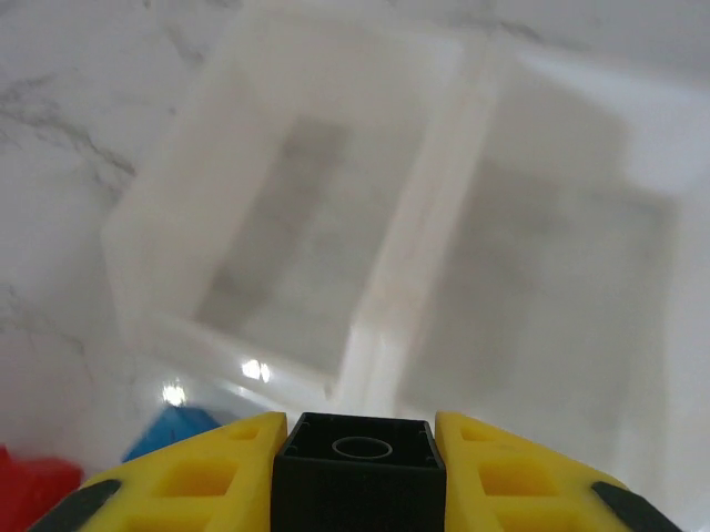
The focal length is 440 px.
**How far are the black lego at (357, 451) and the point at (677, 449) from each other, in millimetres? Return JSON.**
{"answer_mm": 138}

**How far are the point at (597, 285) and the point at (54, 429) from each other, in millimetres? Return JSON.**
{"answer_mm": 294}

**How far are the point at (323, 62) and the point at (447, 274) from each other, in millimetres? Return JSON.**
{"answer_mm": 128}

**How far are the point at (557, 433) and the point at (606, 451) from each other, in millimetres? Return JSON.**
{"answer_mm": 22}

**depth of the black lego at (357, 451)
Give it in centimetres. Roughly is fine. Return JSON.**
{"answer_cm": 8}

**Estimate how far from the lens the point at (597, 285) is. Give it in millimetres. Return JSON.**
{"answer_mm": 222}

